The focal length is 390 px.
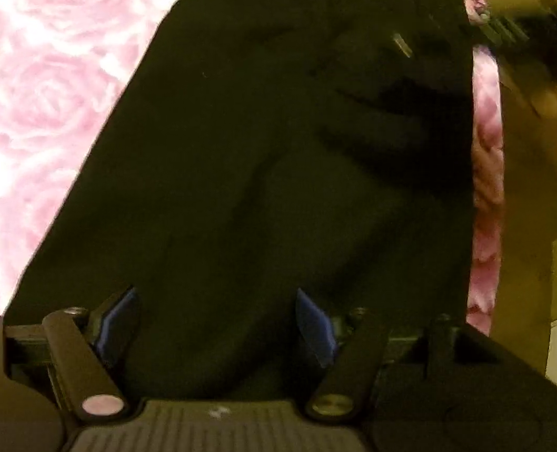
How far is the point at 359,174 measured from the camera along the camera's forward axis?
0.799 ft

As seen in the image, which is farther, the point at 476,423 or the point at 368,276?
the point at 368,276

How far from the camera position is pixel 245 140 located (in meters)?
0.233

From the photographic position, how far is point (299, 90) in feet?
0.843

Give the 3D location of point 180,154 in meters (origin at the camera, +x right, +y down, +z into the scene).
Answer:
(-0.055, -0.040, 0.218)

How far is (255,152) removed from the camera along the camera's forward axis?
23.2 cm

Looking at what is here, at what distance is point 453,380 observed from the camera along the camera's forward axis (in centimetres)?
7.3

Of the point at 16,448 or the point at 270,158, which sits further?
the point at 270,158

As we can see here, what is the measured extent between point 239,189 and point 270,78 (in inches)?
3.46

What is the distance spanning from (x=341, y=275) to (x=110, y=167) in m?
0.136

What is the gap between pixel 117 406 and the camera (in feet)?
0.209

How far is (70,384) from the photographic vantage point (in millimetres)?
68

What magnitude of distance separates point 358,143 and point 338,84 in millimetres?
45

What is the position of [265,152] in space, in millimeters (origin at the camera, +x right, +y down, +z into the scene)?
(-8, -43, 234)

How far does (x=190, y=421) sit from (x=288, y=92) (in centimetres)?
22.8

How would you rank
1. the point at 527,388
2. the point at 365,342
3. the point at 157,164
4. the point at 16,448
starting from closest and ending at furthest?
the point at 16,448 → the point at 527,388 → the point at 365,342 → the point at 157,164

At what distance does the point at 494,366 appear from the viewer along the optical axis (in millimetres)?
76
